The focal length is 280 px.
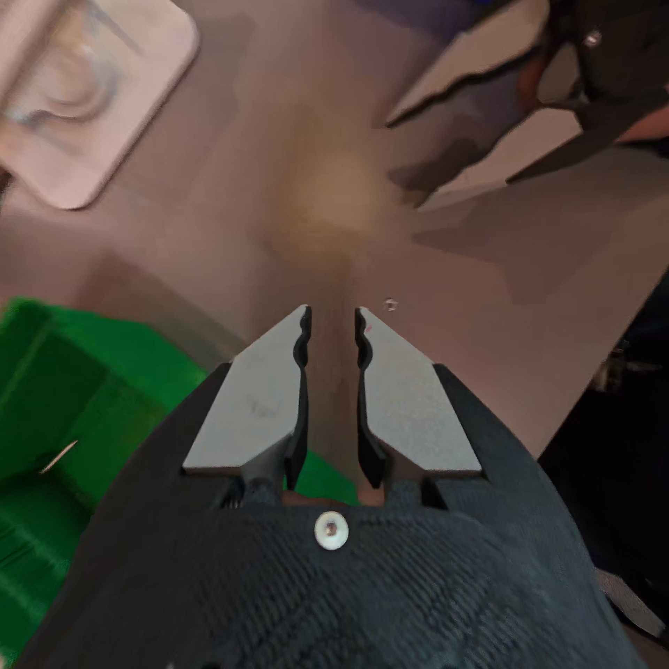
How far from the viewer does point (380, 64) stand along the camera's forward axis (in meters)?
0.258

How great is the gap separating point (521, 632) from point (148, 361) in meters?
0.240

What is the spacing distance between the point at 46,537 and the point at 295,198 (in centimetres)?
37.5

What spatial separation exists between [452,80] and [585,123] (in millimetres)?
83

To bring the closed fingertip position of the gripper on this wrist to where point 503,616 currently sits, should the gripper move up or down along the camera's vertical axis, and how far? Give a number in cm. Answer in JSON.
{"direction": "down", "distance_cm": 5.5}

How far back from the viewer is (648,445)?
0.299m

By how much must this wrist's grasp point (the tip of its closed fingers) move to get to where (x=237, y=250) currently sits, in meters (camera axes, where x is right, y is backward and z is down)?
(-0.093, -0.120, -0.067)

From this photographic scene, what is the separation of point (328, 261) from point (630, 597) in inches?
31.30

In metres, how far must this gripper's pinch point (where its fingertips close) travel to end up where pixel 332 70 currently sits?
0.256

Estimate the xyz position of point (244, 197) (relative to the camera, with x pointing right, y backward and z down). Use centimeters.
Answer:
(-8.7, -27.1, -13.2)

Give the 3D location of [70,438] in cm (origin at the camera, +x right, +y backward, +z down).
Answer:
(-27.1, -28.9, 10.7)

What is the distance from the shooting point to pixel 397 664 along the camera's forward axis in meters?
0.037

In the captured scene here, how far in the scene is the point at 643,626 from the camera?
47.2 cm

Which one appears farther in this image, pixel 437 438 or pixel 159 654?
pixel 437 438

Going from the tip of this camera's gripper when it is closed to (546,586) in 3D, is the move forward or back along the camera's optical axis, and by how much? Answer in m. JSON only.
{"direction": "back", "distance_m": 0.108}

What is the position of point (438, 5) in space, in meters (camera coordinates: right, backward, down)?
(0.094, -0.253, -0.297)

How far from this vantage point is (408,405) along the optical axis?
79mm

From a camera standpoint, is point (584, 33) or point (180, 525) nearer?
point (180, 525)

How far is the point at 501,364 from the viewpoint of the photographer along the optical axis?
255mm

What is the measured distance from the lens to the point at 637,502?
298 mm

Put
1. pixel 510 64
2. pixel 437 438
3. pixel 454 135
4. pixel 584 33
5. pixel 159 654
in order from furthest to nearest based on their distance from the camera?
pixel 454 135
pixel 510 64
pixel 584 33
pixel 437 438
pixel 159 654

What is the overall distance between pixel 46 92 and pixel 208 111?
15.7cm

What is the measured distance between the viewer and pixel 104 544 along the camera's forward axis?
0.051 m

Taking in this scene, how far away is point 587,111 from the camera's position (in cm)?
15.6

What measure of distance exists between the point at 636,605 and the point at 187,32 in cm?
103.9

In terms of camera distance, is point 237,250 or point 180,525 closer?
point 180,525

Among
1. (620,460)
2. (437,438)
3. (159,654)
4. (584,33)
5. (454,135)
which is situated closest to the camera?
(159,654)
